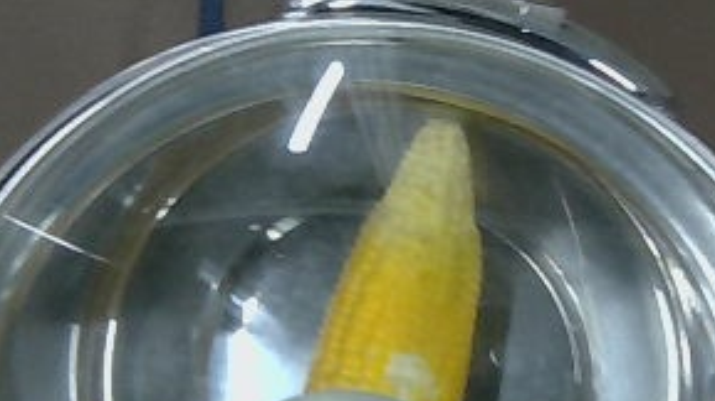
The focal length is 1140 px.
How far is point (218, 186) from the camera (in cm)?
36.7
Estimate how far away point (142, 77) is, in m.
0.286
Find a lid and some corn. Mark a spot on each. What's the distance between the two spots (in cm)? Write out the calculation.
Lid: at (406, 216), depth ≈ 34.0 cm
Corn: at (402, 315), depth ≈ 33.3 cm
Offset across the image ≈ 2.8 cm
Depth offset = 34.0 − 33.3 = 0.7 cm
Distance = √(offset across the image² + depth offset²) = √(2.8² + 0.7²) = 2.9 cm
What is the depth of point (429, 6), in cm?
29.3
